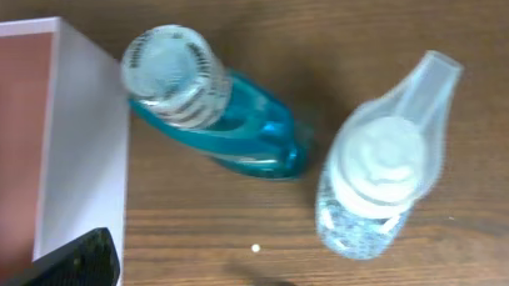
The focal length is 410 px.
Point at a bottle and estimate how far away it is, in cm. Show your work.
Position in the image: (382, 171)
Endpoints: (347, 121), (433, 184)
Size in the image = √((433 − 347)² + (184 − 121)²) = 107 px
Real size ≈ 3.6 cm
Distance = focal length × real size ÷ size in the image = 410 × 3.6 ÷ 107 = 13.8 cm
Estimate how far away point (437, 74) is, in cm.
14.3
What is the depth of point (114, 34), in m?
0.343
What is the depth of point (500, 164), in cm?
29.4
